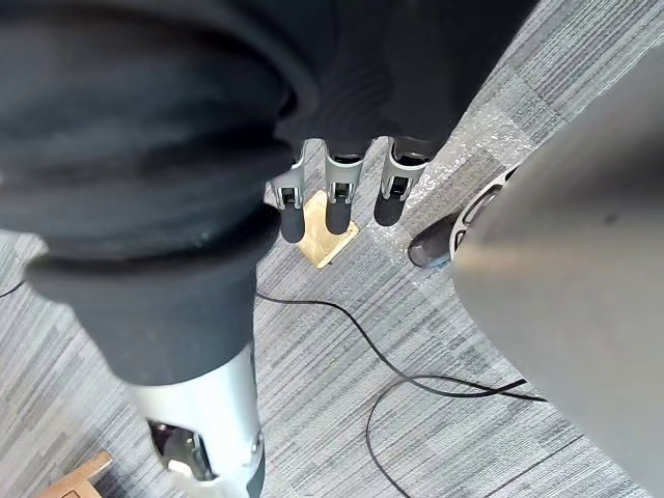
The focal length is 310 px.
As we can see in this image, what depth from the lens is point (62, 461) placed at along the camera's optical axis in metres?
0.878

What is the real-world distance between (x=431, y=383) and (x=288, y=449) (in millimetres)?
348

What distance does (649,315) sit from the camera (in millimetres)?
98

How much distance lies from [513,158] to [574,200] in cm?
47.3

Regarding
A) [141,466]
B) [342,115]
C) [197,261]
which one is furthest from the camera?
[141,466]

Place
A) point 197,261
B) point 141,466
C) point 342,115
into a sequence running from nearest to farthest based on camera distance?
point 197,261 < point 342,115 < point 141,466

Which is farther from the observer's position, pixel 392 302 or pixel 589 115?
pixel 392 302

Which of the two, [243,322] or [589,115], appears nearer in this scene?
[243,322]

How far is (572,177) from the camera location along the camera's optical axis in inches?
5.11

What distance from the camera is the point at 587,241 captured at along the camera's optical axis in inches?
4.67

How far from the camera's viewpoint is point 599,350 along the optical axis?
118mm

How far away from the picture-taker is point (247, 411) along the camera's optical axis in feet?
0.233

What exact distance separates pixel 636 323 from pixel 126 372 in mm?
148

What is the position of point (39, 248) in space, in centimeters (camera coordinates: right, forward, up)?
(-72.9, 79.9, 3.7)

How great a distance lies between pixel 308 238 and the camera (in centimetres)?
59.9

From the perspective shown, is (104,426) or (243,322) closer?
(243,322)

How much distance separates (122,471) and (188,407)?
1.042m

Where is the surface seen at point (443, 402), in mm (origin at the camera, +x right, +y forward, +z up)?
(228, 594, -265)

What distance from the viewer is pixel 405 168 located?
13.3cm

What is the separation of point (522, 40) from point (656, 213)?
57.5 cm

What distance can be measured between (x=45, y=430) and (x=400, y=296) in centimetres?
107.3

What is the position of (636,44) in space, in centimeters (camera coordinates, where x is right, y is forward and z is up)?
(48.1, 45.9, 33.6)

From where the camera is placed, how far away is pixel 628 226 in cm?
10.3
